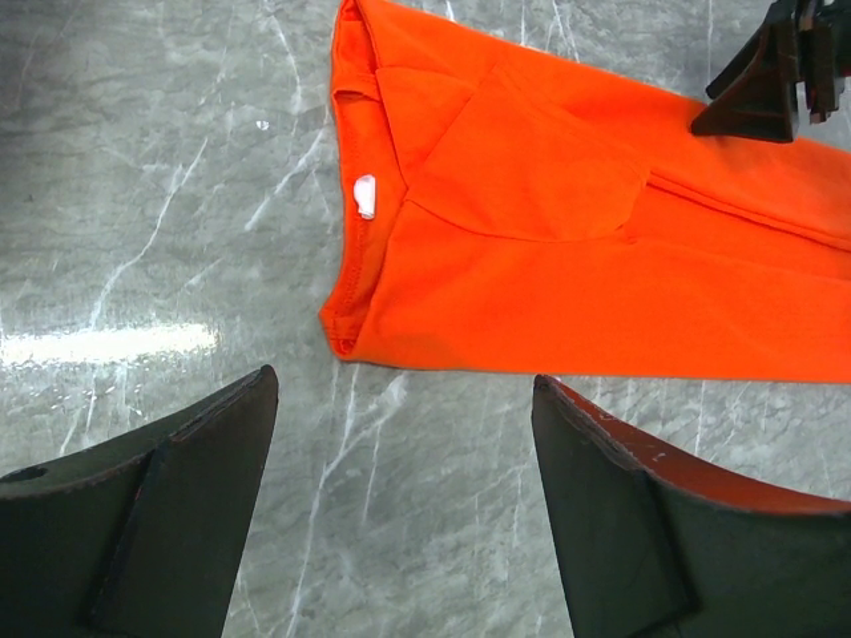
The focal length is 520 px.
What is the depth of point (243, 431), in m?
0.124
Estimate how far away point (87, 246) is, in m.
0.270
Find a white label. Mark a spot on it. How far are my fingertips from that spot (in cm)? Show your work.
Where the fingertips would meet: pixel (403, 384), depth ~ 14.9 cm
White label: pixel (366, 198), depth ~ 32.3 cm
Forward = object depth - fingertip depth = 32.3 - 14.9 = 17.4 cm
Right of the fingertips ~ -3.0 cm
Down from the fingertips ~ -9.4 cm
Distance = sqrt(forward**2 + right**2 + down**2) = sqrt(17.4**2 + (-3.0)**2 + (-9.4)**2) = 20.0 cm
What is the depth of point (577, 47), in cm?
41.7
